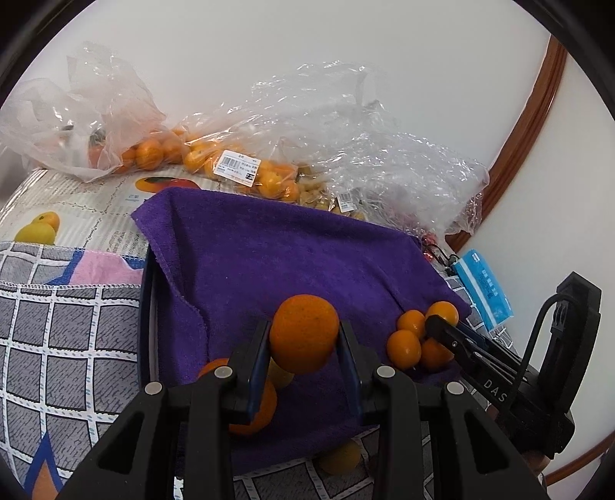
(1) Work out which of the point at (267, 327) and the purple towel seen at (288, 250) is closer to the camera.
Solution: point at (267, 327)
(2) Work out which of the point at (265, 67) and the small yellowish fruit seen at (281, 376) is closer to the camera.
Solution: small yellowish fruit seen at (281, 376)
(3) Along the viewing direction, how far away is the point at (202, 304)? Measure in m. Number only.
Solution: 0.155
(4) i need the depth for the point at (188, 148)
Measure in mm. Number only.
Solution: 262
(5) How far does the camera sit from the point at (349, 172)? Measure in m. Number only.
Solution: 0.314
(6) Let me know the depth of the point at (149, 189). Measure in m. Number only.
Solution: 0.212
